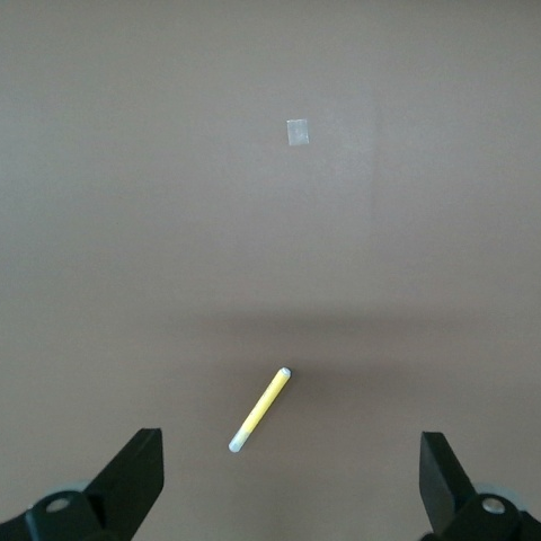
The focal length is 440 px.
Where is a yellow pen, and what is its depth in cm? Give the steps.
Location: (259, 408)
Endpoints: (231, 451), (287, 369)
Size in pixels = sqrt((287 - 231)^2 + (451 - 369)^2) = 99 px
Actual size: about 13.5 cm
Distance from the camera = focal length * actual size / size in pixels = 440 * 13.5 / 99 = 60.0 cm
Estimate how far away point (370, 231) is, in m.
0.537
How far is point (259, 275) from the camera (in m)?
0.550
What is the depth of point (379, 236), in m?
0.538
